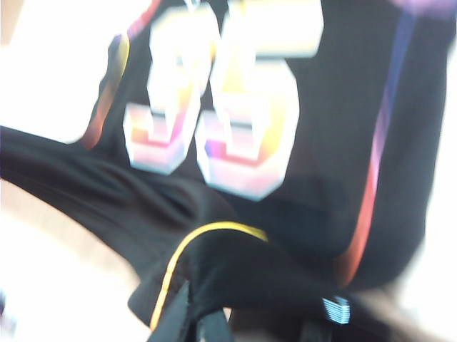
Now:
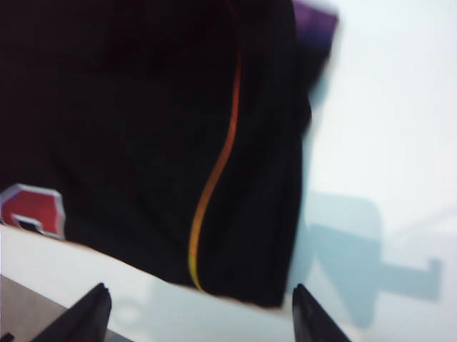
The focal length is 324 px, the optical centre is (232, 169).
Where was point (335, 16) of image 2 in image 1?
out of view
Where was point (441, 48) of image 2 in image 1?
out of view
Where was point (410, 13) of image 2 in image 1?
out of view
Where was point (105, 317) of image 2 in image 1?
on the gripper
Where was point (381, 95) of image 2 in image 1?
out of view
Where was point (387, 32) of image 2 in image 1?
out of view
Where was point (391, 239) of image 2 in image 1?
out of view
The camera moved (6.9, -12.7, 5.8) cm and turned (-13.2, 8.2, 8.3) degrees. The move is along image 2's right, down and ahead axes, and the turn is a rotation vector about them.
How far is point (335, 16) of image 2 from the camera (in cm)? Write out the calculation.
In image 1: out of view, so can't triangulate
Depth ≈ 16.3 cm
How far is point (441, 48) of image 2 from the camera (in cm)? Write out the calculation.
In image 1: out of view, so can't triangulate
Depth ≈ 14.5 cm
